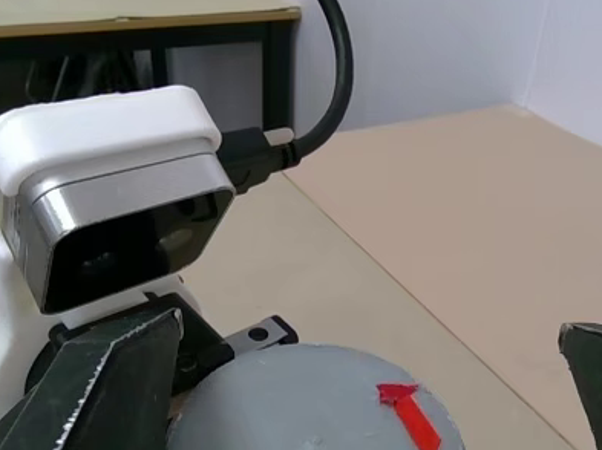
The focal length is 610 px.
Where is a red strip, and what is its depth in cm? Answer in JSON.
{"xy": [397, 395], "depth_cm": 10.3}
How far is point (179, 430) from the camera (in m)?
0.10
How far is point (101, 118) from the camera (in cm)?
11.8
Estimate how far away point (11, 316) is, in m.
0.15
